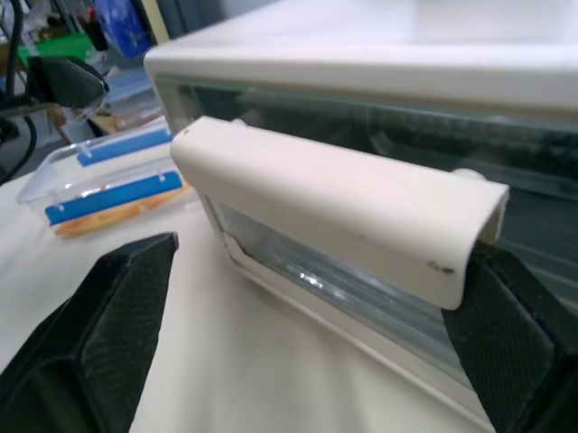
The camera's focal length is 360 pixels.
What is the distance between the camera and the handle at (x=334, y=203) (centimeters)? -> 9.2 centimetres.
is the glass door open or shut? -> it's shut
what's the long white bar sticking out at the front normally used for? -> it's a handle for pulling the door open.
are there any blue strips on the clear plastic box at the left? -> yes, the clear plastic box has blue strips on it.
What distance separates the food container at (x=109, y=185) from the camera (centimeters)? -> 37.8 centimetres.
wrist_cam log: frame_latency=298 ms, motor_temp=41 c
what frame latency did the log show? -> the frame latency was 298 ms.
